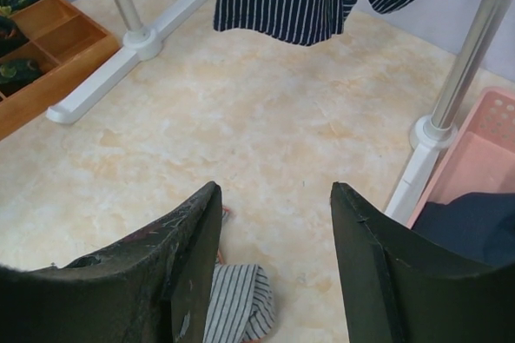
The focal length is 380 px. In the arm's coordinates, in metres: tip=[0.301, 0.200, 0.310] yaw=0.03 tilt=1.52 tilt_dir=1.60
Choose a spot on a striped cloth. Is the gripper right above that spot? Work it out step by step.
Striped cloth: pixel (240, 316)
Spot straight below the gripper: (282, 333)
Gap right in the image ≈ -0.037 m
Gap up in the image ≈ 0.002 m
Image right, in the arm's axes = (cos(yaw), sin(yaw)) = (cos(0.03), sin(0.03)) = (1.000, 0.030)
Image up, in the arm's axes = (-sin(yaw), cos(yaw)) = (-0.030, 1.000)
Move = gap right · image right + gap up · image up = -0.037 · (1.000, 0.030) + 0.002 · (-0.030, 1.000) = (-0.037, 0.001) m
Goal = tip + move = (0.301, 0.200) + (-0.037, 0.001) = (0.264, 0.201) m
Distance to move = √((-0.037)² + 0.001²) = 0.037 m
Lined up (within 0.02 m)? 0.037 ≥ 0.02, so no
